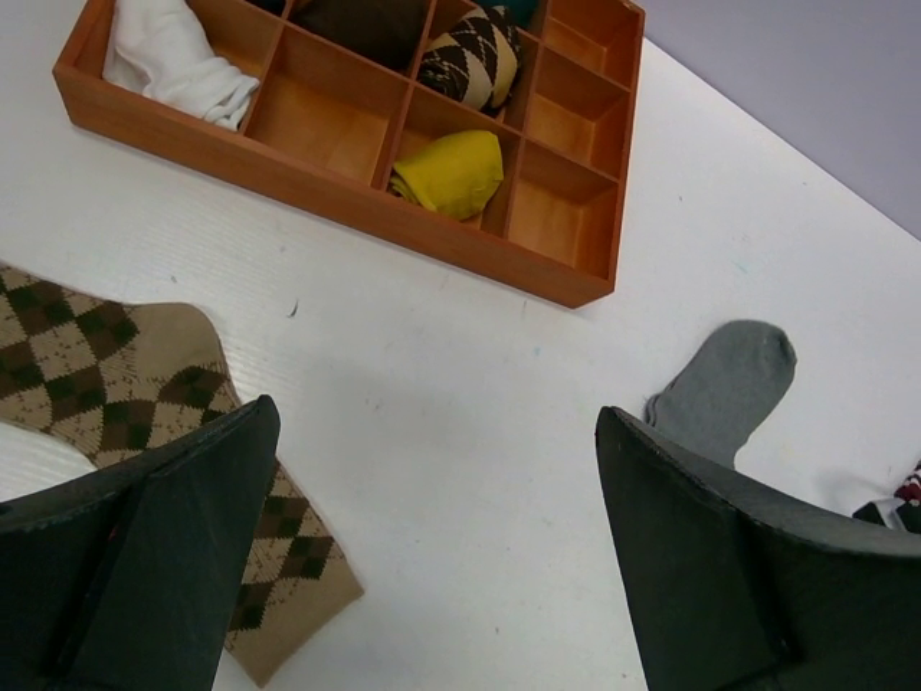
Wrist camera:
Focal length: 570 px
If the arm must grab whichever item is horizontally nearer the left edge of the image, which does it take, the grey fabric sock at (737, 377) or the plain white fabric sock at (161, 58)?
the plain white fabric sock
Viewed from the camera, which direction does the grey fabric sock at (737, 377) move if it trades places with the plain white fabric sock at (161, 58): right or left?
left
